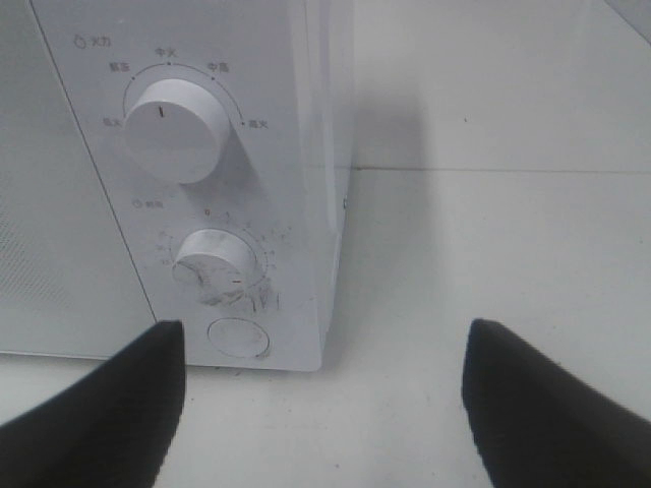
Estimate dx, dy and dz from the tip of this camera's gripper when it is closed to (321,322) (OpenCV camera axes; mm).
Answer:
(-2, 25, 172)

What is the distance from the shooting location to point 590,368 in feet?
1.06

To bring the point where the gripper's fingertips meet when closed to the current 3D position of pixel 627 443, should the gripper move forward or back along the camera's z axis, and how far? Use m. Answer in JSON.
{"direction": "back", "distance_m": 0.050}

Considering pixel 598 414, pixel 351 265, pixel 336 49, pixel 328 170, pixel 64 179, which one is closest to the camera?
pixel 598 414

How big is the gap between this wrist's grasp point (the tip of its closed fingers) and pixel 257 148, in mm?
113

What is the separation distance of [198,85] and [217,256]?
0.07 metres

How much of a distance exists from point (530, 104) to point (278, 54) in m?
0.50

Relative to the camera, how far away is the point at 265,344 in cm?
29.1

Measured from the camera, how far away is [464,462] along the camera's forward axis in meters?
0.28

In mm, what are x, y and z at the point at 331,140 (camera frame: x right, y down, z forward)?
(3, -49, 299)

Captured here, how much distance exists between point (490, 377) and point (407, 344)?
9.51 inches

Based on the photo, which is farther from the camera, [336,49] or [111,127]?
[336,49]

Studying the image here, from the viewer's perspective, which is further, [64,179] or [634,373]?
[634,373]

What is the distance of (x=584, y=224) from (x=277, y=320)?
29.6 centimetres

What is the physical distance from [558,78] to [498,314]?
42.8cm

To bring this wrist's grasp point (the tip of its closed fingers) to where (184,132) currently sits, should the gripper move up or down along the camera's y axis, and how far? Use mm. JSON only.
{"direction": "up", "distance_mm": 66}

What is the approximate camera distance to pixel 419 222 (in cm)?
44.3

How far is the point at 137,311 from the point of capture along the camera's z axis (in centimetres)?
28.6

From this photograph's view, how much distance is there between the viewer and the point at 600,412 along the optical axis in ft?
0.26

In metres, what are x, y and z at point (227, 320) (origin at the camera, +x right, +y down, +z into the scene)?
(-0.054, 0.053, 0.281)

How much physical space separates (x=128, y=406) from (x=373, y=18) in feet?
2.91

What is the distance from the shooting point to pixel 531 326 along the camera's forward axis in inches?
13.77

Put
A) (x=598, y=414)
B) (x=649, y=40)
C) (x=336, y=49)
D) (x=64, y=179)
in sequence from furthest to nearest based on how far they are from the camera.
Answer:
(x=649, y=40) > (x=336, y=49) > (x=64, y=179) > (x=598, y=414)

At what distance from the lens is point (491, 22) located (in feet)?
2.75

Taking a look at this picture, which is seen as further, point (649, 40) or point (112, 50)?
point (649, 40)

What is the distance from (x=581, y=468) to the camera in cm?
7.3

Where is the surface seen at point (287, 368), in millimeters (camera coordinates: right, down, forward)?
(-23, 87, 305)
